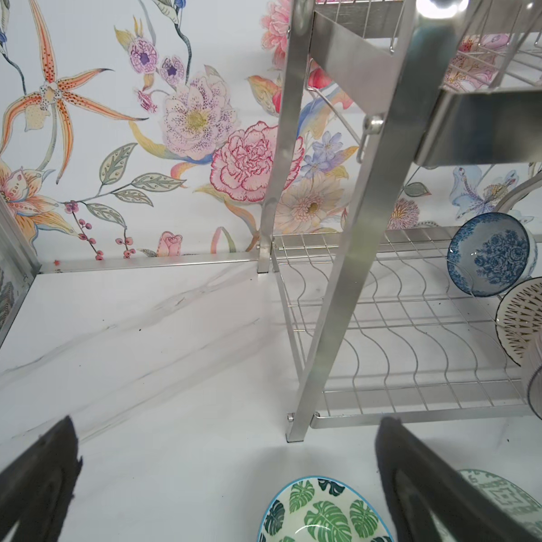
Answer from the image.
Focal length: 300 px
**Question:** Could you check whether the rack at (462, 95) is right or left of the gripper in this image?
**Answer:** right

**Question:** Quick one: is the rack at (462, 95) closer to the lens than the leaf-print bowl at (320, 511), or farther?
**Answer:** closer

**Question:** Ignoring horizontal offset, is the rack at (462, 95) down or up from the leaf-print bowl at (320, 511) in the frame?
**Answer:** up

**Question:** with the gripper stationary, does the leaf-print bowl at (320, 511) need to move left to line up with it? True or false?
**Answer:** true

